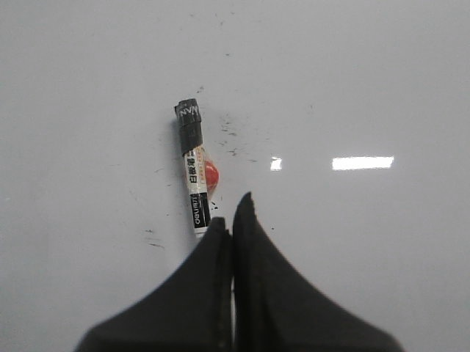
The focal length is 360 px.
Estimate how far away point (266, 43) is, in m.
0.33
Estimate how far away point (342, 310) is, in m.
0.07
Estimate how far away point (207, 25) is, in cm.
33.2
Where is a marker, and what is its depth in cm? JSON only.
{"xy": [186, 110], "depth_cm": 29.8}
